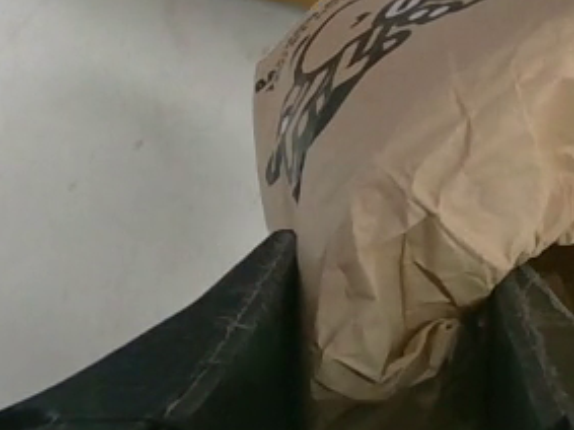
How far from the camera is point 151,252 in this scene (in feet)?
1.351

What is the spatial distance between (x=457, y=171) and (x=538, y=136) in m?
0.012

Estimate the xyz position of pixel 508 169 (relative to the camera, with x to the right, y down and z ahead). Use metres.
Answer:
(0.028, -0.006, 0.109)

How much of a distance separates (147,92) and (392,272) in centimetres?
31.0

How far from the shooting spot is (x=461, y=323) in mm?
115

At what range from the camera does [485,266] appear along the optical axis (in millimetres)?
111

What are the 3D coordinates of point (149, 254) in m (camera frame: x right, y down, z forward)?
(-0.060, 0.017, 0.411)

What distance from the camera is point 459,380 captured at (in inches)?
4.67

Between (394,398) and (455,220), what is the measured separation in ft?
0.086

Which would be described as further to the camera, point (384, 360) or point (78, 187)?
point (78, 187)

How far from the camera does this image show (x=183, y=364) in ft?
0.307

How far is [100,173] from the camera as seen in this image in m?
0.399

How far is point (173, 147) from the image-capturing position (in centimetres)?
41.4

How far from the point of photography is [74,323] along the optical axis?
1.300 feet

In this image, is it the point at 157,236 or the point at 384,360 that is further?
the point at 157,236

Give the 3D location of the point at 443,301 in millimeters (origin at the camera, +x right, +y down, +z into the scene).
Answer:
(21, 11, 114)

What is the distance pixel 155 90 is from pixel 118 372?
327mm

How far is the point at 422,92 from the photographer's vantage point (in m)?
0.115

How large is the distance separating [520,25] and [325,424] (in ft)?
0.197

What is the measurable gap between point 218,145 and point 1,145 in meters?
0.097
